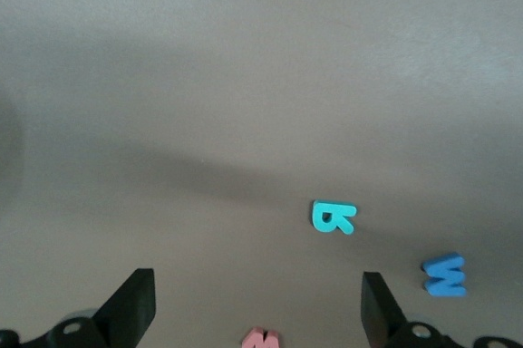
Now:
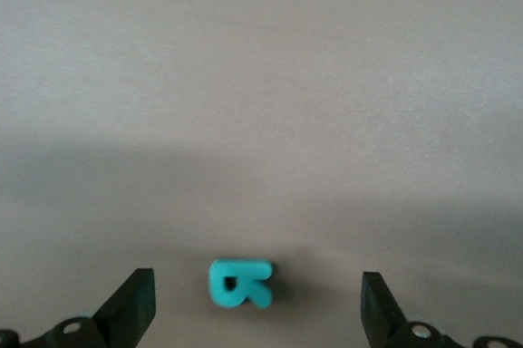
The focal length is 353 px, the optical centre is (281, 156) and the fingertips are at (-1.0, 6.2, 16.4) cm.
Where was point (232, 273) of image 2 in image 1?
[329, 210]
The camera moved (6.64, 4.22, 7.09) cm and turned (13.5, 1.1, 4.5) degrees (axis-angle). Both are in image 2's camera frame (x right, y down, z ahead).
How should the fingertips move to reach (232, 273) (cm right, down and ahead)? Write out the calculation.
In image 1: (329, 210)
Lens distortion: small
Without the rotation = (329, 210) rotated by (-13.5, -1.1, -4.5) degrees = (333, 296)
Parallax in x = 333 - 232 = 101 px
Pixels from centre = 333 - 281 = 52 px
Depth = (focal length * move right - pixels from centre * move ahead) / parallax = (353 * 6.64 - 52 * 7.09) / 101 = (2343.92 - 368.68) / 101 = 1975.24 / 101 = 19.6 cm
Right of the camera = (x - centre x) * depth / focal length = (232 - 281) * 19.6 / 353 = -2.7 cm
Down from the camera = (y - centre y) * depth / focal length = (273 - 156) * 19.6 / 353 = 6.5 cm
Offset = (right, down, depth) - fingertips = (-2.7, 6.5, 19.6) - (-1.0, 6.2, 16.4) = (-1.7, 0.3, 3.2) cm
Between the fingers? no
